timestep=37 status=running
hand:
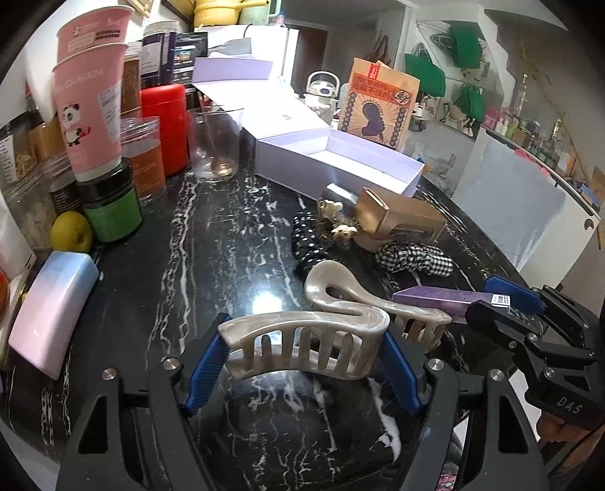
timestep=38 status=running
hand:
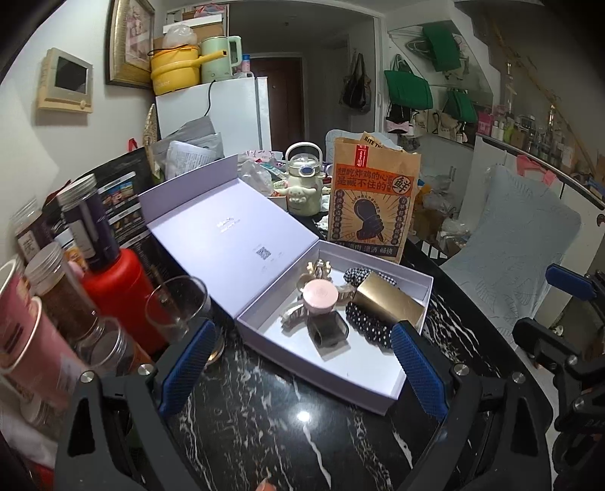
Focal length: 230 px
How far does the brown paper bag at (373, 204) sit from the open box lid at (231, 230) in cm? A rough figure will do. Around 25 cm
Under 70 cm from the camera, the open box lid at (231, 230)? Yes
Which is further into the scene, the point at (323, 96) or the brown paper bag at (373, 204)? The point at (323, 96)
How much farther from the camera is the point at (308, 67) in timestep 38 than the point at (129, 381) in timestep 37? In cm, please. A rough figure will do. 276 cm
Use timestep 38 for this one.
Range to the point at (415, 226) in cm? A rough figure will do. Around 187 cm
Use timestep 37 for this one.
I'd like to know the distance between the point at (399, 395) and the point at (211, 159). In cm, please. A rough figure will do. Around 33 cm
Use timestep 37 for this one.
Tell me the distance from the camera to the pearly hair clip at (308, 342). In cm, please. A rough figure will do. Around 10 cm
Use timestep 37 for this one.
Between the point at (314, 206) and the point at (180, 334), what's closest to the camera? The point at (180, 334)
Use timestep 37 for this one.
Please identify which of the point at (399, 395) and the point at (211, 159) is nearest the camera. The point at (399, 395)
